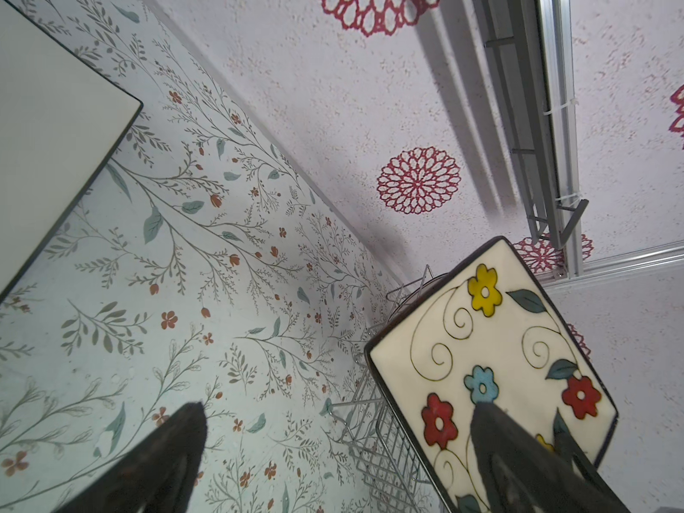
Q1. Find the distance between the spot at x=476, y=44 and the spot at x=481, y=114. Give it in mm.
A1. 106 millimeters

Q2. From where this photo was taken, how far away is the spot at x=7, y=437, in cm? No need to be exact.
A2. 18 centimeters

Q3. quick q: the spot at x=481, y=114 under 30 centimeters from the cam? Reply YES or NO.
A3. NO

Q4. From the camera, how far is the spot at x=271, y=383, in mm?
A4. 361 millimeters

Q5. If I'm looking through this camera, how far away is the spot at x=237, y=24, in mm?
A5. 408 millimeters

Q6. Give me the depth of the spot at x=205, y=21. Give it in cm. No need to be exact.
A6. 41 centimeters

